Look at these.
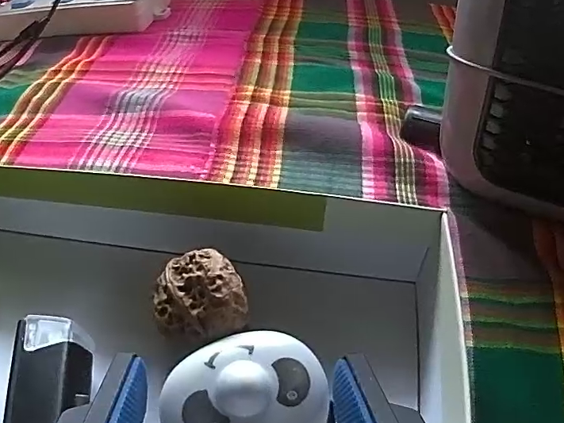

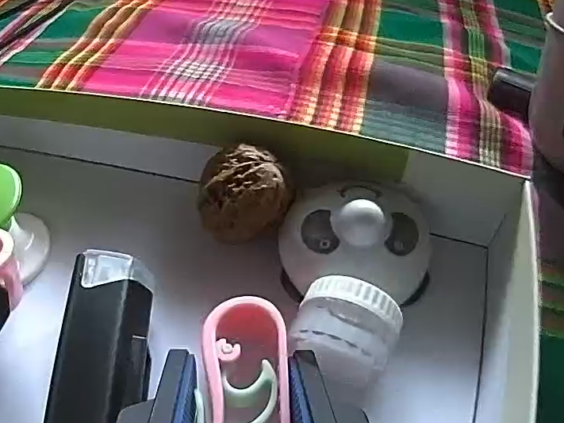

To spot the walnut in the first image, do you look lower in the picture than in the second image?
Yes
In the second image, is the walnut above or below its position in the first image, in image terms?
Above
